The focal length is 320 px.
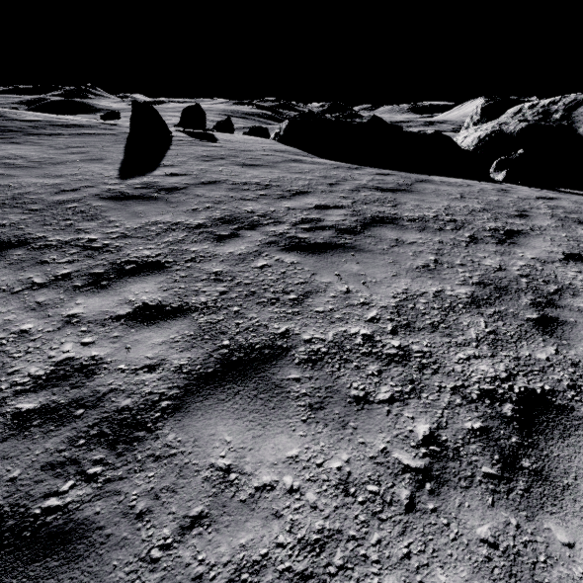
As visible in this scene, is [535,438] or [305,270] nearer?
[535,438]

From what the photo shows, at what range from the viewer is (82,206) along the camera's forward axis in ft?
19.0

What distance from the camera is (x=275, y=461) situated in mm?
1942

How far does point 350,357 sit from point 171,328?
5.44 feet

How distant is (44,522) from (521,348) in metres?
3.61

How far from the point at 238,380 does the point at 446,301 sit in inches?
95.0

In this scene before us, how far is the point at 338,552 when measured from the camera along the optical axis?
1568 mm

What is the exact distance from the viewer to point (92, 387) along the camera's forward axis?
7.85 feet

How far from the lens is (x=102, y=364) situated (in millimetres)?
2595

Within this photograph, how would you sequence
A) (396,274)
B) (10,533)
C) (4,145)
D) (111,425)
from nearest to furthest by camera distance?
(10,533), (111,425), (396,274), (4,145)

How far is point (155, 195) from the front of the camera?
20.9ft

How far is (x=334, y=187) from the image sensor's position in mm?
7601

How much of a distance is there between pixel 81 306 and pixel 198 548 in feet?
8.50

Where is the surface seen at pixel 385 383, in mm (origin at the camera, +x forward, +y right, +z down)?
(2465, 740, 717)

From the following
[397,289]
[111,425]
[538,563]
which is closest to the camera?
[538,563]

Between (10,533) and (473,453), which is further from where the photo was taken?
(473,453)

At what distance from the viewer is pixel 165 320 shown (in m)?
3.08

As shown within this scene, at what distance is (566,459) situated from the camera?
197 centimetres

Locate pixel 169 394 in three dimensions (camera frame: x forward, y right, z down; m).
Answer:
(2.35, -0.89, 0.75)

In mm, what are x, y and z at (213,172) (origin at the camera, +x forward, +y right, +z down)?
(8251, -2014, -3125)

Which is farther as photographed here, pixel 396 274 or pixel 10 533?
pixel 396 274

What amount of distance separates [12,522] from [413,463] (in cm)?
218

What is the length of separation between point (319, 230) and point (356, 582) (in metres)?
4.37
